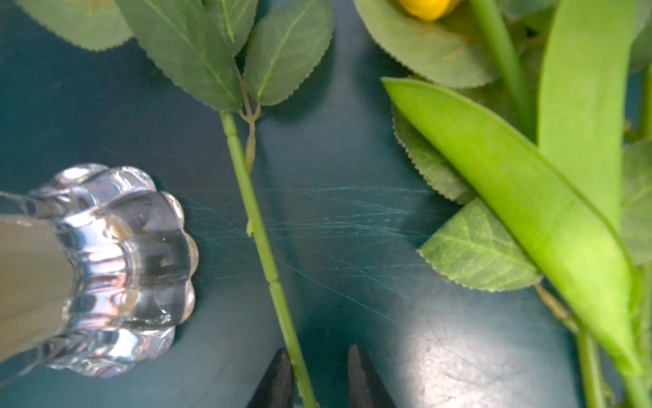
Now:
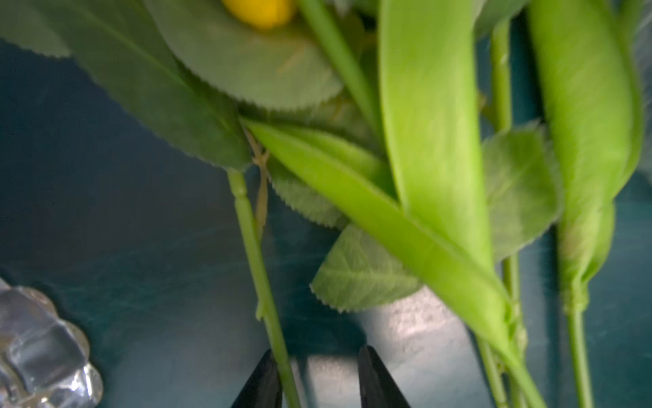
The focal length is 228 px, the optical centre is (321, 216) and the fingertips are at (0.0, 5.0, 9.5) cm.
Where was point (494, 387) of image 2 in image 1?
out of view
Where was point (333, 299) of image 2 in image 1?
[446, 265]
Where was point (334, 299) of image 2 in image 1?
[446, 266]
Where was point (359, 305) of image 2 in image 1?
[469, 280]
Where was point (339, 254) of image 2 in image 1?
[462, 222]
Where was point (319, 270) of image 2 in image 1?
[433, 236]
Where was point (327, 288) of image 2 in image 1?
[441, 253]
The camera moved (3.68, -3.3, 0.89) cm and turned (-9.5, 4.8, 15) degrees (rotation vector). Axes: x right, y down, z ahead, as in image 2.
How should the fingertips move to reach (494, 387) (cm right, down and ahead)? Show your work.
Same point in image 1: out of view, so can't triangulate
Depth ~ 9.3 cm
Right of the camera ~ 7.1 cm
Down from the camera ~ 6.5 cm
From the fingertips = (right, down, depth) - fingertips = (7.1, 6.5, 9.3) - (0.0, 5.0, 9.5) = (7.1, 1.5, -0.2) cm
If I closed now, would that point be between the fingertips? no
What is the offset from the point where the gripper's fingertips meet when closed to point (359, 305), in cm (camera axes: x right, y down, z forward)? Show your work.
Same point in image 1: (469, 280)
Lens distortion: small
Corrected for the turn = (469, 280) rotated by (9.5, -4.8, -15) degrees = (447, 204)
Parallax in y = 204 - 305 = -101 px
Pixels from centre = 204 - 216 = -12 px
Depth = (focal length * move down - pixels from centre * move ahead) / parallax = (228 * (-3.3) - (-12) * 0.89) / (-101) = (-752.4 - (-10.68)) / (-101) = -741.72 / (-101) = 7.3 cm
Right of the camera ~ 1.2 cm
Down from the camera ~ 2.7 cm
From the fingertips = (right, down, depth) - fingertips = (1.2, 2.7, 7.3) - (0.0, 5.0, 9.5) = (1.2, -2.3, -2.2) cm
If I closed now, would that point be between the fingertips? no
